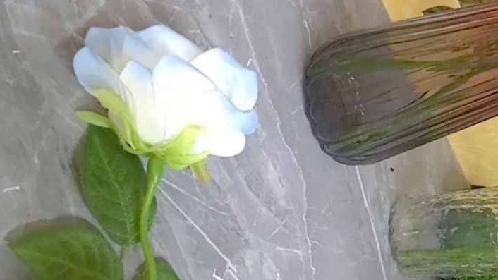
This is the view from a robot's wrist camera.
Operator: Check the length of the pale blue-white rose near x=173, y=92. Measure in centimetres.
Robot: approx. 8.7 centimeters
